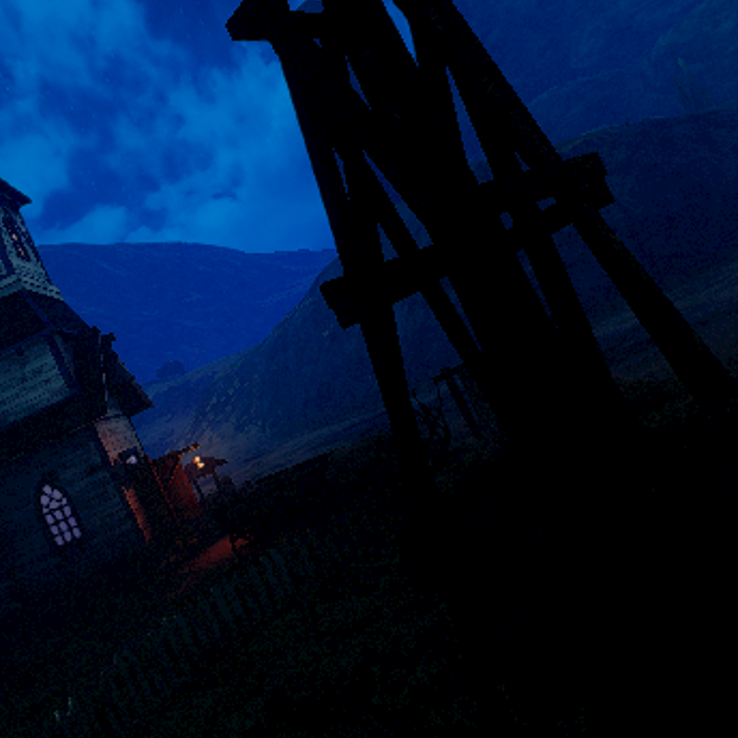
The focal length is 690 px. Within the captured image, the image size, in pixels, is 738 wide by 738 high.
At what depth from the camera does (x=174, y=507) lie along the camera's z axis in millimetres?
21051

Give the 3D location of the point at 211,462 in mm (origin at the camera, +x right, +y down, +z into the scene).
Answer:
(-6495, 3782, 27374)

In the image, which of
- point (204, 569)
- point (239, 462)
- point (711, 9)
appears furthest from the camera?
point (711, 9)

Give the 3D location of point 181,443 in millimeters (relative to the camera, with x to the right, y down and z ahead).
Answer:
(-19079, 7431, 67377)

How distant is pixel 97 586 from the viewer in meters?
19.7

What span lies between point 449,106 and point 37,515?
63.7ft

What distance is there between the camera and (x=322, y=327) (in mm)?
63593

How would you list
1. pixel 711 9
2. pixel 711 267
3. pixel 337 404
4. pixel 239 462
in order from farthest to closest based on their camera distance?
pixel 711 9
pixel 337 404
pixel 239 462
pixel 711 267

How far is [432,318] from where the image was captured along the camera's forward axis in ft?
153

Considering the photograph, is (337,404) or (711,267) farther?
(337,404)

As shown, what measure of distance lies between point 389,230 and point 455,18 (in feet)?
3.85

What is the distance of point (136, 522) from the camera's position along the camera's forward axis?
64.6ft

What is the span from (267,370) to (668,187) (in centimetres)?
3967

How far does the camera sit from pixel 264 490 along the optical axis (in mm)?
15099

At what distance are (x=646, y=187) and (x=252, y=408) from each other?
3763 cm

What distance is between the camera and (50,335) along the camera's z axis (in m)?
19.5

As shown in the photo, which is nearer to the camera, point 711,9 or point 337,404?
point 337,404

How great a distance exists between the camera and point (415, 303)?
49.9 meters

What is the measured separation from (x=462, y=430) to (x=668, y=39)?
68088 millimetres

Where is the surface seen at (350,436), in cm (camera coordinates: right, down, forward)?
(-105, 326, 3347)

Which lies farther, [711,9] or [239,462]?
[711,9]

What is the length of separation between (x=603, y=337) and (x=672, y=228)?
13.9 meters

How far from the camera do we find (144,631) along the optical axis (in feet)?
46.5
